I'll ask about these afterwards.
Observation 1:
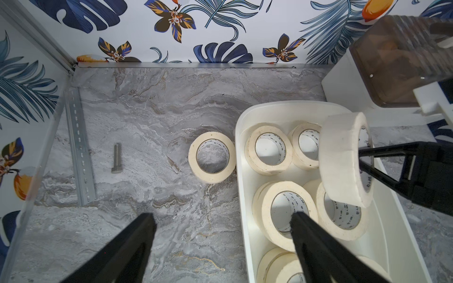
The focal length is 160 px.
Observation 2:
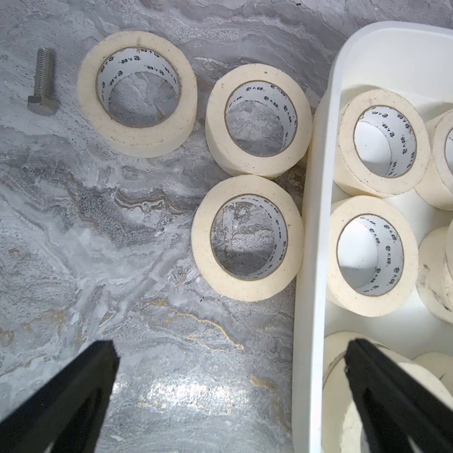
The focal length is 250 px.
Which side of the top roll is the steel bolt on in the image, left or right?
left
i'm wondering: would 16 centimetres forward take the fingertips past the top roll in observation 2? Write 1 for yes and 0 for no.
0
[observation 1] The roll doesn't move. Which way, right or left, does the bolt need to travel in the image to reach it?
right
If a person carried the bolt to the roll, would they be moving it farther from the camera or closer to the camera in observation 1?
closer
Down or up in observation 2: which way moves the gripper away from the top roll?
down
